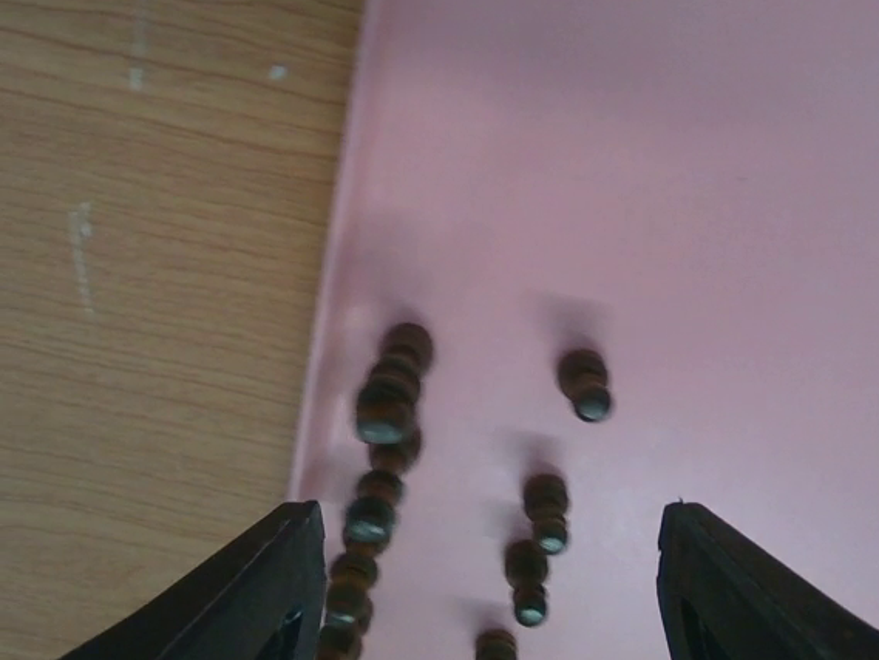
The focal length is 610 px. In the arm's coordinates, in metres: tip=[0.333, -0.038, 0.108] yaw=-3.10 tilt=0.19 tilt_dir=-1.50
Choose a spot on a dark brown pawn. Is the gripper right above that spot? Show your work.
Dark brown pawn: at (581, 373)
Going straight down, the gripper lands at: (495, 361)
Error right in the image ≈ 0.025 m
Error up in the image ≈ 0.000 m
Image right, in the arm's axes = (cos(yaw), sin(yaw)) = (cos(-3.10), sin(-3.10)) = (-0.999, -0.042)
Image up, in the arm's axes = (-sin(yaw), cos(yaw)) = (0.042, -0.999)
Move = error right × image right + error up × image up = 0.025 × (-0.999, -0.042) + 0.000 × (0.042, -0.999) = (-0.025, -0.001) m
Goal = tip + move = (0.333, -0.038) + (-0.025, -0.001) = (0.308, -0.039) m
Distance to move = √((-0.025)² + (-0.001)²) = 0.025 m
Lined up (within 0.02 m)? 0.025 ≥ 0.02, so no
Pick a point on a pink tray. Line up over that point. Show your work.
Pink tray: at (705, 161)
Going straight down, the gripper lands at: (495, 361)
Error right in the image ≈ 0.058 m
Error up in the image ≈ 0.059 m
Image right, in the arm's axes = (cos(yaw), sin(yaw)) = (cos(-3.10), sin(-3.10)) = (-0.999, -0.042)
Image up, in the arm's axes = (-sin(yaw), cos(yaw)) = (0.042, -0.999)
Move = error right × image right + error up × image up = 0.058 × (-0.999, -0.042) + 0.059 × (0.042, -0.999) = (-0.055, -0.061) m
Goal = tip + move = (0.333, -0.038) + (-0.055, -0.061) = (0.278, -0.099) m
Distance to move = √((-0.055)² + (-0.061)²) = 0.082 m
Already lined up (within 0.02 m)? 0.082 ≥ 0.02, so no
